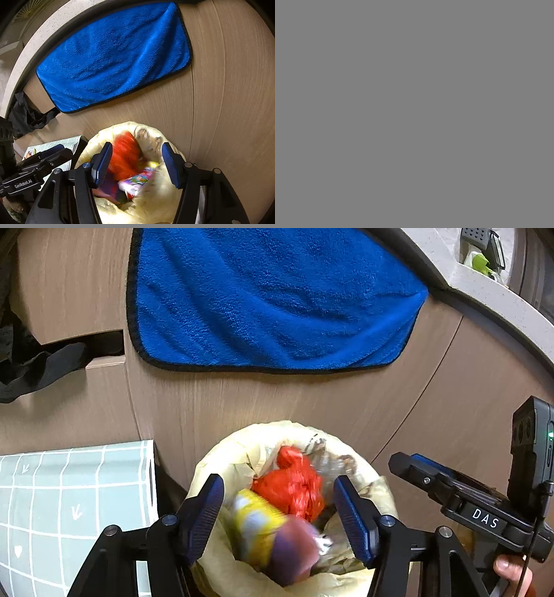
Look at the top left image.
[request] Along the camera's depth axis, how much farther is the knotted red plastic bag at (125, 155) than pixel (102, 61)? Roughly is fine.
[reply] 48 mm.
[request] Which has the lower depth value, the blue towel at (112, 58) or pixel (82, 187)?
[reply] Pixel (82, 187).
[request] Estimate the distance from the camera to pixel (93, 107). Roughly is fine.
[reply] 250 mm.
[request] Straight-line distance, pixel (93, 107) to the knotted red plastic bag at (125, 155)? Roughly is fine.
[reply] 140 mm.
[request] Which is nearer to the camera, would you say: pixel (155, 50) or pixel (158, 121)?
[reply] Pixel (155, 50).
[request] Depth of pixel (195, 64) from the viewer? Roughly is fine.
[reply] 183 mm.
